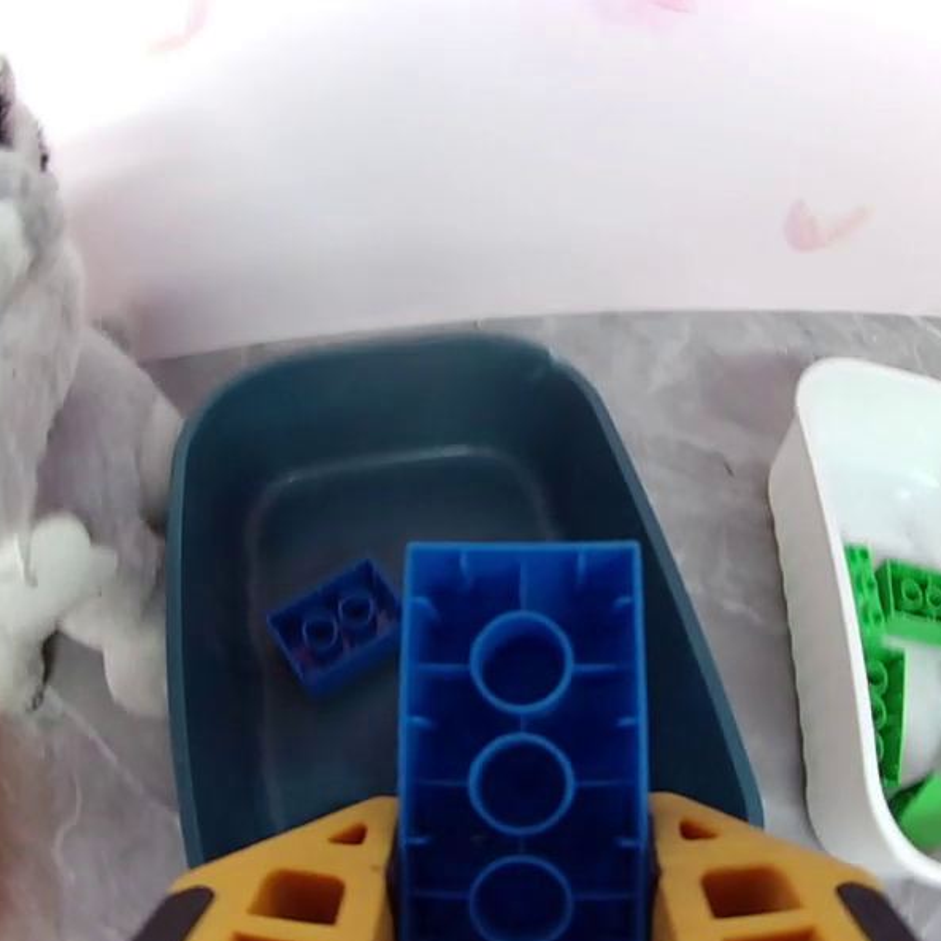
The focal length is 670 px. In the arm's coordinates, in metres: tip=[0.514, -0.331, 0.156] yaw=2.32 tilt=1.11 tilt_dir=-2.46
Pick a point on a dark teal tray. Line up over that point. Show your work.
Dark teal tray: at (337, 457)
Going straight down, the gripper lands at: (542, 823)
Error right in the picture ≈ -0.068 m
Error up in the picture ≈ 0.169 m
Picture right, in the arm's axes = (cos(yaw), sin(yaw)) = (cos(2.32), sin(2.32)) = (-0.681, 0.732)
Picture up, in the arm's axes = (-sin(yaw), cos(yaw)) = (-0.732, -0.681)
Move = error right · picture right + error up · picture up = -0.068 · (-0.681, 0.732) + 0.169 · (-0.732, -0.681) = (-0.077, -0.165) m
New position = tip + move = (0.514, -0.331) + (-0.077, -0.165) = (0.437, -0.496) m
Length of the move = √((-0.077)² + (-0.165)²) = 0.182 m
Lined up before the move (within 0.02 m)? 0.182 ≥ 0.02, so no
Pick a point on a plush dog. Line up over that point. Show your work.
Plush dog: at (45, 434)
Going straight down, the gripper lands at: (542, 823)
Error right in the picture ≈ -0.125 m
Error up in the picture ≈ 0.079 m
Picture right, in the arm's axes = (cos(yaw), sin(yaw)) = (cos(2.32), sin(2.32)) = (-0.681, 0.732)
Picture up, in the arm's axes = (-sin(yaw), cos(yaw)) = (-0.732, -0.681)
Move = error right · picture right + error up · picture up = -0.125 · (-0.681, 0.732) + 0.079 · (-0.732, -0.681) = (0.027, -0.145) m
New position = tip + move = (0.514, -0.331) + (0.027, -0.145) = (0.541, -0.476) m
Length of the move = √(0.027² + (-0.145)²) = 0.147 m
Lined up before the move (within 0.02 m)? 0.147 ≥ 0.02, so no
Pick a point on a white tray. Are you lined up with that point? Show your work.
White tray: at (895, 464)
Going straight down, the gripper lands at: (542, 823)
Error right in the picture ≈ 0.228 m
Error up in the picture ≈ 0.199 m
Picture right, in the arm's axes = (cos(yaw), sin(yaw)) = (cos(2.32), sin(2.32)) = (-0.681, 0.732)
Picture up, in the arm's axes = (-sin(yaw), cos(yaw)) = (-0.732, -0.681)
Move = error right · picture right + error up · picture up = 0.228 · (-0.681, 0.732) + 0.199 · (-0.732, -0.681) = (-0.301, 0.031) m
New position = tip + move = (0.514, -0.331) + (-0.301, 0.031) = (0.213, -0.300) m
Length of the move = √((-0.301)² + 0.031²) = 0.303 m
Lined up (within 0.02 m)? 0.303 ≥ 0.02, so no
